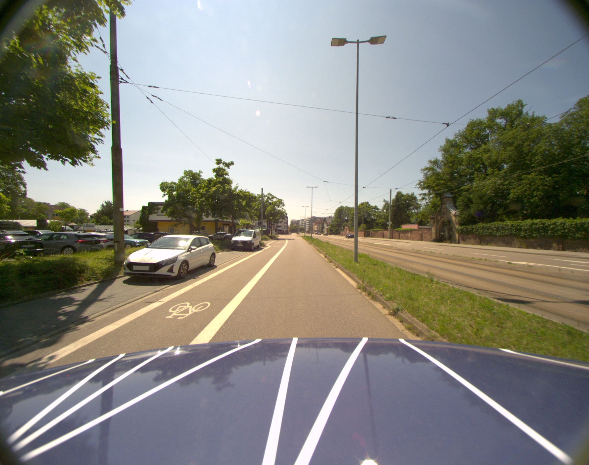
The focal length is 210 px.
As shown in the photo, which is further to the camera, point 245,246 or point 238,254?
point 245,246

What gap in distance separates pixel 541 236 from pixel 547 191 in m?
4.76

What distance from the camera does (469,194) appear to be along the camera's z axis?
24.6 m

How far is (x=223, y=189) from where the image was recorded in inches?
810

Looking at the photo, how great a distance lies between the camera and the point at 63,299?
16.8ft

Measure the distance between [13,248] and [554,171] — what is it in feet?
126

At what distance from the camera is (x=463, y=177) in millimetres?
33975

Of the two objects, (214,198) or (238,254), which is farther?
(214,198)

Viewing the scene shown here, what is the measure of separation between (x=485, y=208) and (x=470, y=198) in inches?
90.0

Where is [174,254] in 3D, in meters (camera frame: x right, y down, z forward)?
(-4.17, 0.69, 7.13)

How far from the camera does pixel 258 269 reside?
951cm

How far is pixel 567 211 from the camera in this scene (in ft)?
103

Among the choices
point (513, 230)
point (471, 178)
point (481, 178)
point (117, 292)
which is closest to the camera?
point (117, 292)

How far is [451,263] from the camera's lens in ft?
36.8

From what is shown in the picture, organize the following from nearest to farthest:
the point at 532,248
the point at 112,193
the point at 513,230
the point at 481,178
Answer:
1. the point at 112,193
2. the point at 532,248
3. the point at 513,230
4. the point at 481,178

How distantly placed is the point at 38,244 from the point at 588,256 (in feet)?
101

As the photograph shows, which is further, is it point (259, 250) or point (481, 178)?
point (481, 178)

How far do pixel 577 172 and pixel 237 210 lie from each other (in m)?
32.6

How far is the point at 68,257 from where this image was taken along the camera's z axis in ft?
37.7

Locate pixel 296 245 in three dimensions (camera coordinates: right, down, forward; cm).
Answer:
(9, 132, 2475)

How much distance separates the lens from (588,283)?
22.5 ft

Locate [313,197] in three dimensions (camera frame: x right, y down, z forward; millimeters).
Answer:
(3254, -7018, 38974)

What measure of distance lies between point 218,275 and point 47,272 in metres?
4.58
